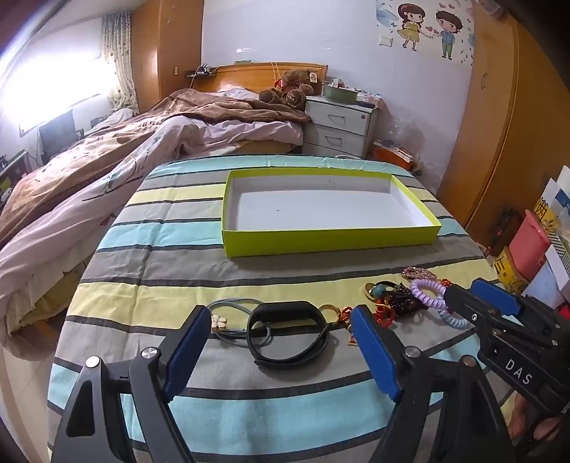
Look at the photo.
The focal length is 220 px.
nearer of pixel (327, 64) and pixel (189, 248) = pixel (189, 248)
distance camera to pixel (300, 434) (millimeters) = 110
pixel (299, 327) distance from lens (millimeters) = 174
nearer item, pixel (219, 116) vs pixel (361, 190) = pixel (361, 190)
